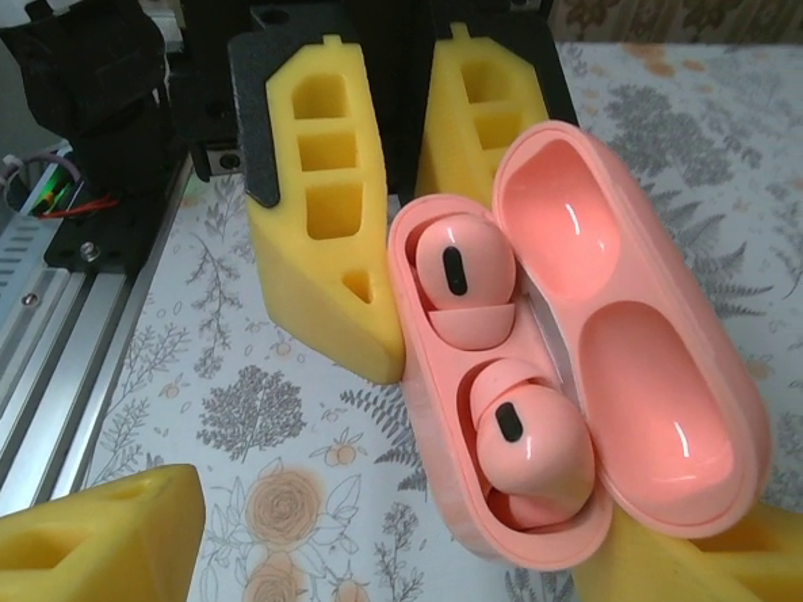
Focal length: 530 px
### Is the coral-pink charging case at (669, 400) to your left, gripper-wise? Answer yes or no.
no

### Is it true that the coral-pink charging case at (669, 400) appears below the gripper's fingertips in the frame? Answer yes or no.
no

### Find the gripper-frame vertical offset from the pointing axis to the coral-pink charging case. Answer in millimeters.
up 29

